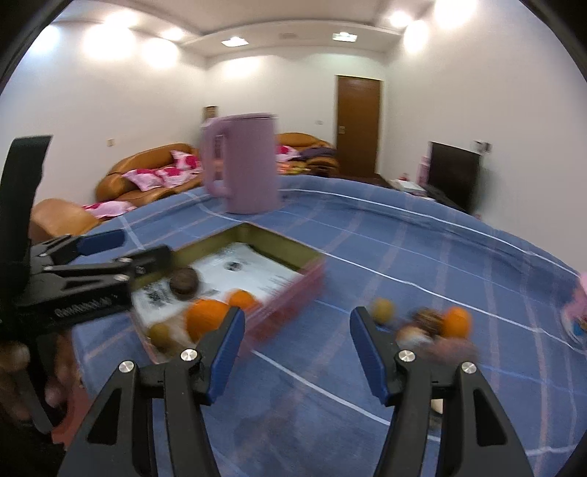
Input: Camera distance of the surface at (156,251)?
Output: About 5.5 inches
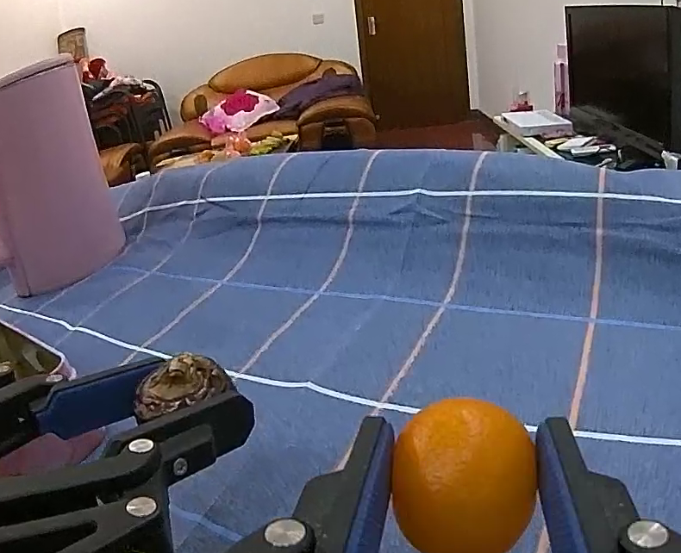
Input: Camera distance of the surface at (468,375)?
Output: About 9.9 inches
